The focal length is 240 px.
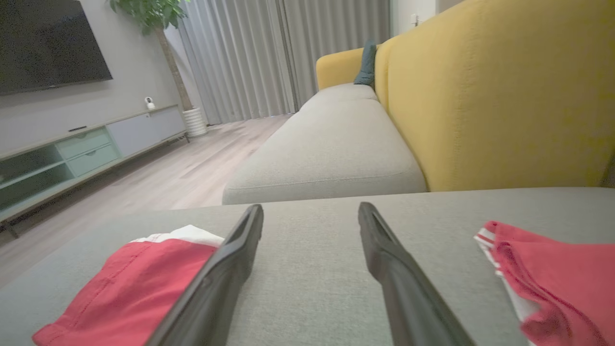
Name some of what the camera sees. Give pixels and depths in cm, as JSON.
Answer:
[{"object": "cloth", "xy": [553, 274], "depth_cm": 17.1}, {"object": "garment", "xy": [125, 288], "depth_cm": 23.4}]

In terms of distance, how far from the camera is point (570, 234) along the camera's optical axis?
258mm

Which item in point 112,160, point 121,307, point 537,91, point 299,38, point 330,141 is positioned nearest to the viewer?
point 121,307

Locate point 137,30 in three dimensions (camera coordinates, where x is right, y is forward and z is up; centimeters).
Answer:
(-206.9, 276.2, 197.1)

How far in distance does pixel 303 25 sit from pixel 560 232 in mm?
3793

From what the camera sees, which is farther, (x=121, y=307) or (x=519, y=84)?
(x=519, y=84)

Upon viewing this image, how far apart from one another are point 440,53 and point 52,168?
2.532 meters

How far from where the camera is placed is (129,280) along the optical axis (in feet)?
0.779

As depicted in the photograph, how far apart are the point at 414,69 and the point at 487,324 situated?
0.716m

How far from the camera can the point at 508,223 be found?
0.292 m

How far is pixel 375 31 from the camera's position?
3.108 m

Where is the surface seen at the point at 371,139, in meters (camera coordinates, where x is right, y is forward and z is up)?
(0.198, 0.739, 0.165)

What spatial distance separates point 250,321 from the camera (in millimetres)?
231

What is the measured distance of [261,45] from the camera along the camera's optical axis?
11.177 ft

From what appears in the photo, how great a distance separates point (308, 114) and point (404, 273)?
4.304 ft

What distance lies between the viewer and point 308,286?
0.254m

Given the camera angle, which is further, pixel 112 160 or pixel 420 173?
pixel 112 160

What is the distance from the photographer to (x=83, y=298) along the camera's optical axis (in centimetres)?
22.6
